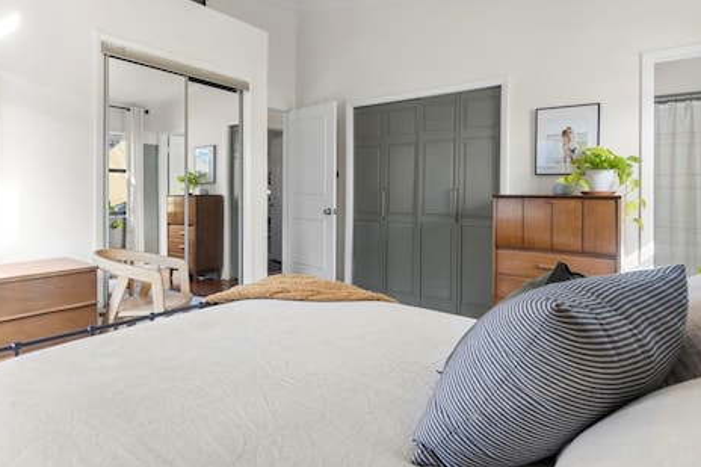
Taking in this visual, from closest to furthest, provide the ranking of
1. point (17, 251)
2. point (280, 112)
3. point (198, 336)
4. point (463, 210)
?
point (198, 336), point (17, 251), point (463, 210), point (280, 112)

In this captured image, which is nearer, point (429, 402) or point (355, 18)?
point (429, 402)

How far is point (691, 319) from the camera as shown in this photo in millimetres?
843

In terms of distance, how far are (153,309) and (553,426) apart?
232 centimetres

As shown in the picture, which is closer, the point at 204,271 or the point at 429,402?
the point at 429,402

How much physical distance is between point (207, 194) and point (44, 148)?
4.41 feet

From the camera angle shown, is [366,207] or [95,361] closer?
[95,361]

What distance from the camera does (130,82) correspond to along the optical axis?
9.74ft

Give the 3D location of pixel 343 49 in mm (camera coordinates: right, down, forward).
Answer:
(-85, -2015, 4766)

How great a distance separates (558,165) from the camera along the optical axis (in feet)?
12.5

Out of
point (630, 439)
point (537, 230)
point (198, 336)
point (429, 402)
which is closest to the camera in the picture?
point (630, 439)

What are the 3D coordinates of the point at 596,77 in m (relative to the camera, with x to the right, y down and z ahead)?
(1.91, -1.24, 3.66)

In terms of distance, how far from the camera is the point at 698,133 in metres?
4.36

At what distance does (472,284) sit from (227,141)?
252cm

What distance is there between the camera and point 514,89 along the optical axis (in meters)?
3.93

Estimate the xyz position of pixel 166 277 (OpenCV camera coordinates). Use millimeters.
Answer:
(-1330, 312, 3145)

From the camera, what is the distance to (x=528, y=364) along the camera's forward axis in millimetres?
672

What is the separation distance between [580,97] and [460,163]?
1068 millimetres

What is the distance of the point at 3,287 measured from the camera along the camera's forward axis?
1993 millimetres

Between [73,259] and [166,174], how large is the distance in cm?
92

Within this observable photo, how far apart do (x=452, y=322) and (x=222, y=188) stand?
9.11 ft

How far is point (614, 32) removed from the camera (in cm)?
359

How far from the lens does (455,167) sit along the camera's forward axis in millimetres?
4247
